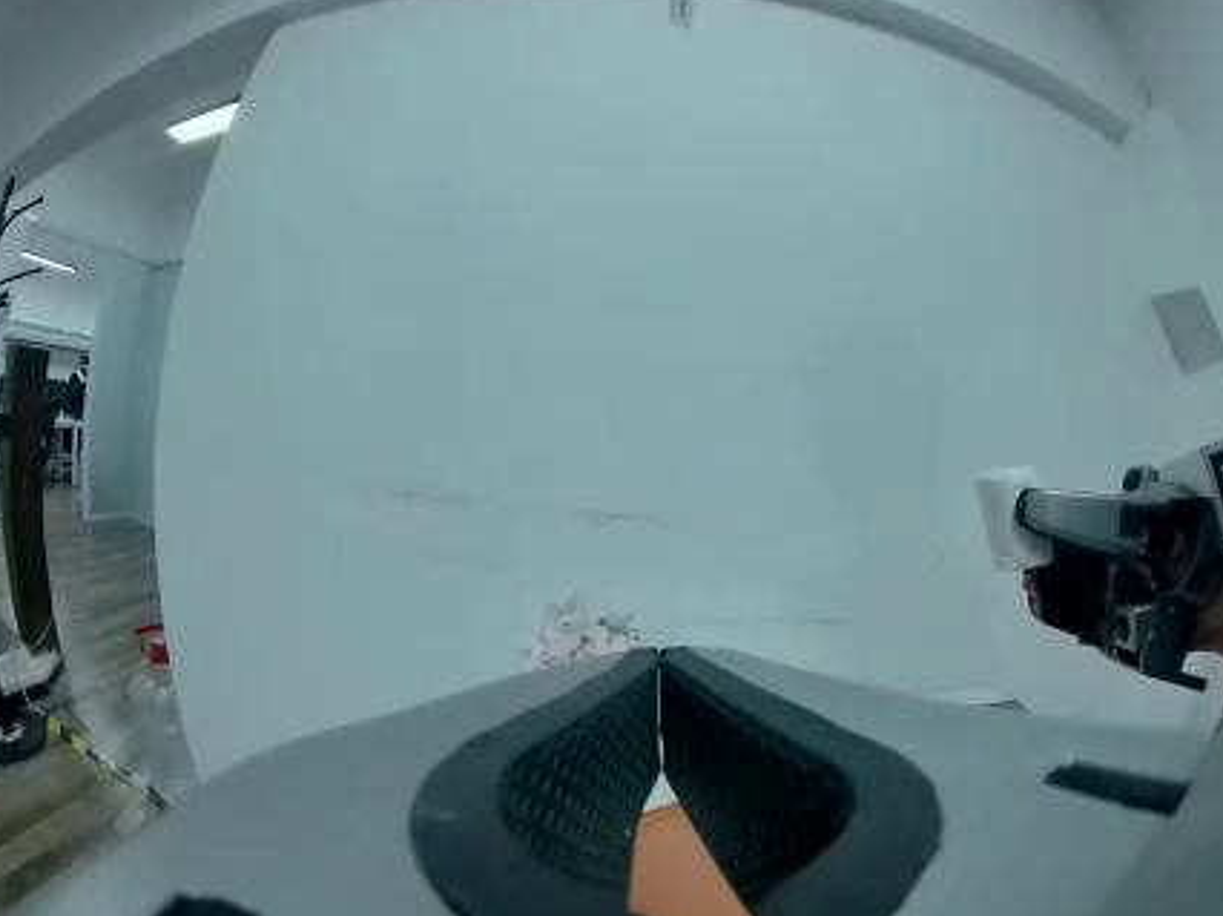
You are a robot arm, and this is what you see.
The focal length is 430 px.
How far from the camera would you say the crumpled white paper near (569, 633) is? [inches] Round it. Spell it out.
twenty inches
